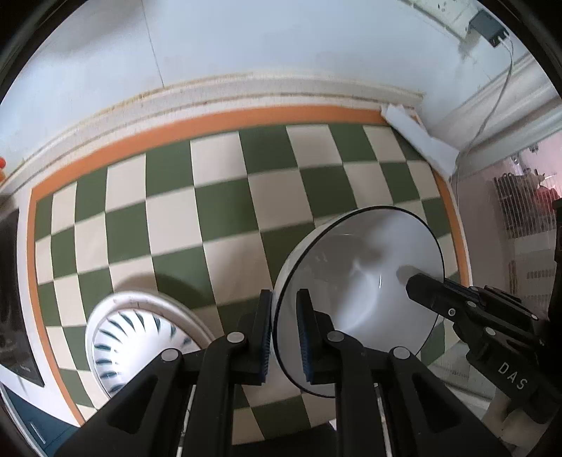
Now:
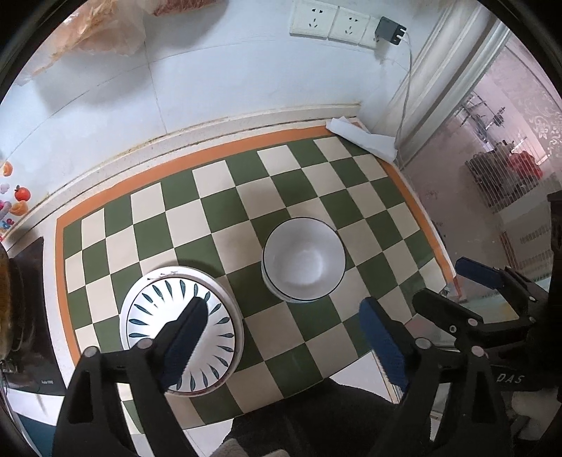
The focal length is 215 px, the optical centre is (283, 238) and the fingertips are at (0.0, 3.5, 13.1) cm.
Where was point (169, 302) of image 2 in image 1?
[142, 333]
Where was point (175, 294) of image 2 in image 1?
[147, 327]
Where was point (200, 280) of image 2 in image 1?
[178, 318]
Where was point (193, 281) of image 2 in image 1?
[167, 319]
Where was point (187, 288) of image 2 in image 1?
[162, 324]
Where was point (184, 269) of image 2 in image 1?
[159, 298]
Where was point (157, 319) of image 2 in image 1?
[128, 348]
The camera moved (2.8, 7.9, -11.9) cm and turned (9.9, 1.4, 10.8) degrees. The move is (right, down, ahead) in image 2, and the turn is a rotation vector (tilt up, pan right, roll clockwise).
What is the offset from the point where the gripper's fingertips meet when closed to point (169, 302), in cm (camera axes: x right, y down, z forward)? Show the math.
Match in image 1: (142, 333)
Lens distortion: too large to triangulate
Depth by eye ≈ 29.1 cm
Right of the camera ≈ -17.7 cm
Down from the camera ≈ 10.0 cm
Offset = (right, down, depth) − fingertips = (-17.7, 10.0, 29.1) − (0.0, 3.5, 13.1) = (-17.7, 6.5, 16.0) cm
Would the fingertips close on that exact spot? no
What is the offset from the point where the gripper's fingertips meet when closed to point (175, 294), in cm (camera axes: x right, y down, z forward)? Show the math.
Match in image 1: (147, 327)
Lens distortion: too large to triangulate
Depth by eye ≈ 29.4 cm
Right of the camera ≈ -16.7 cm
Down from the camera ≈ 8.7 cm
Offset = (right, down, depth) − fingertips = (-16.7, 8.7, 29.4) − (0.0, 3.5, 13.1) = (-16.7, 5.2, 16.3) cm
Would the fingertips close on that exact spot? no
